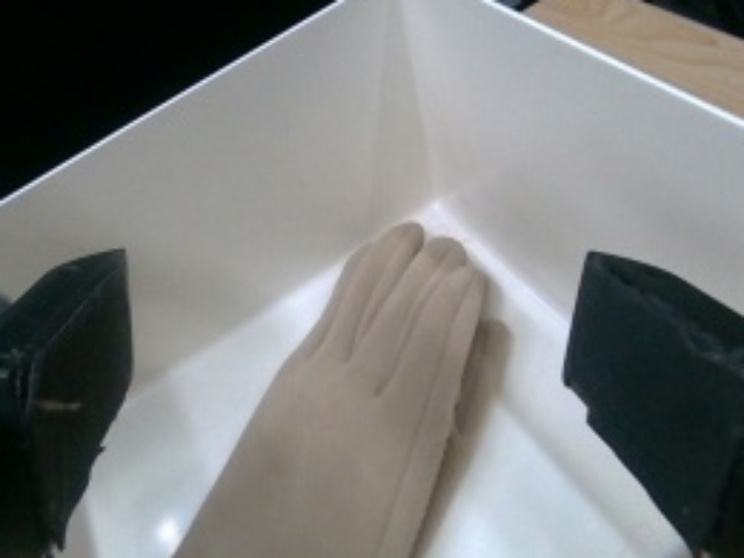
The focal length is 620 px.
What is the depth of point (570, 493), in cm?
24.3
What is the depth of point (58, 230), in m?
0.26
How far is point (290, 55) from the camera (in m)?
0.26
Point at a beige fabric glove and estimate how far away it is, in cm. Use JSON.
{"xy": [299, 539], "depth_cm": 24.1}
